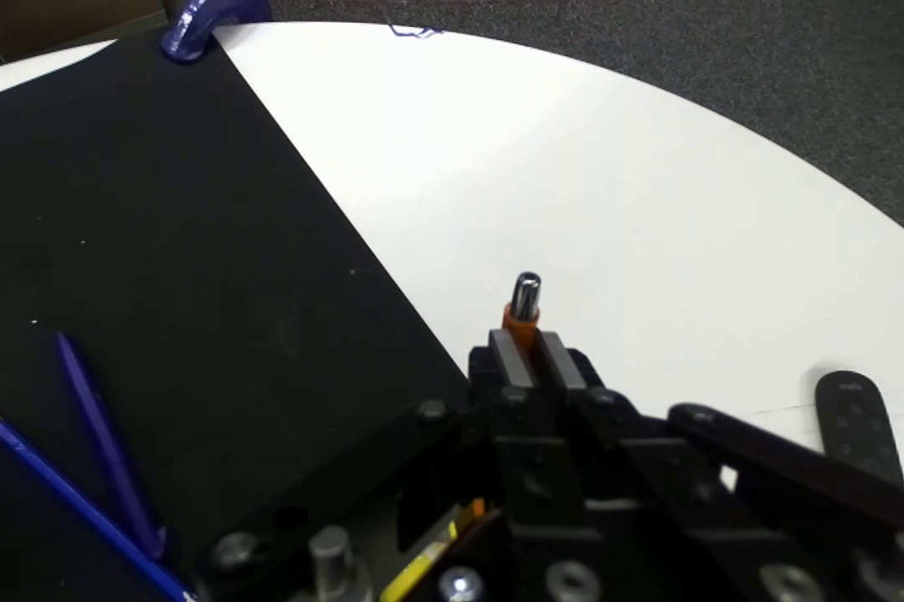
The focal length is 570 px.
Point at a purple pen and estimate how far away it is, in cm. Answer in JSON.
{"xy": [148, 533], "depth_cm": 29.6}
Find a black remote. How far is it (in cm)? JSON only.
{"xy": [851, 410], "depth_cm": 38.9}
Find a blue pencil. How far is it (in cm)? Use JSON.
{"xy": [159, 575], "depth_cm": 29.2}
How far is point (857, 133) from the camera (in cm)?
151.3
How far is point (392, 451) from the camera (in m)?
0.11
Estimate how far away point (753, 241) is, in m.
0.44
